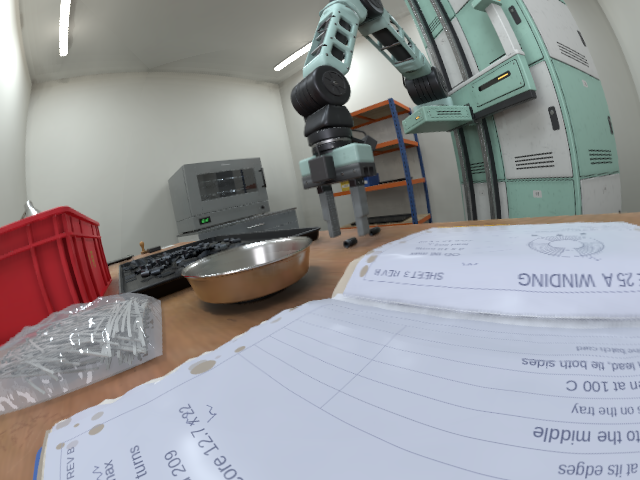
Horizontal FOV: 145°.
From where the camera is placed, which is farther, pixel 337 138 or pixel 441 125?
pixel 441 125

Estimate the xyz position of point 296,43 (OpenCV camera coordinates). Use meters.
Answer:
(-0.271, -2.269, 2.302)

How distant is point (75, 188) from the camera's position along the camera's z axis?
4.936 feet

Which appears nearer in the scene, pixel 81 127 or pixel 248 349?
pixel 248 349

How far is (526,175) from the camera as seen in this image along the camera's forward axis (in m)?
0.53

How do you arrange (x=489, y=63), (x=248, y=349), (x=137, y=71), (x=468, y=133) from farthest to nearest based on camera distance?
(x=137, y=71) > (x=468, y=133) > (x=489, y=63) > (x=248, y=349)

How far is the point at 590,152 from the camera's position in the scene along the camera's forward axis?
1.136 feet

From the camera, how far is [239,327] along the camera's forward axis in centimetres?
18.7

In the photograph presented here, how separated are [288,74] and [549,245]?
3827mm

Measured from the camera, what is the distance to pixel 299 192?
3.61 metres

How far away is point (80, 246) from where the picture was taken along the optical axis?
0.30 metres

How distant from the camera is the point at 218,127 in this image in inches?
104.43

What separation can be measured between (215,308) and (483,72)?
2.702 ft

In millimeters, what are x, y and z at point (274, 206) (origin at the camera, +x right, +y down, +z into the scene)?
(-599, -441, 3278)

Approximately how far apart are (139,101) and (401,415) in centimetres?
306.7

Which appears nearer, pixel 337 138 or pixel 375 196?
pixel 337 138

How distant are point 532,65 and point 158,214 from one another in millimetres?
2810

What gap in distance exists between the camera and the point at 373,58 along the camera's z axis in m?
2.31

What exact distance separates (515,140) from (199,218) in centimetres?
211.9

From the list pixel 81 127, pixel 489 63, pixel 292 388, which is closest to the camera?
pixel 292 388

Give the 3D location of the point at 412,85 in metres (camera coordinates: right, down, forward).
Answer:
(0.295, -0.493, 0.667)

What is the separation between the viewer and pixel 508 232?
0.19 m

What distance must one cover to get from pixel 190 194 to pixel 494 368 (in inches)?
85.84
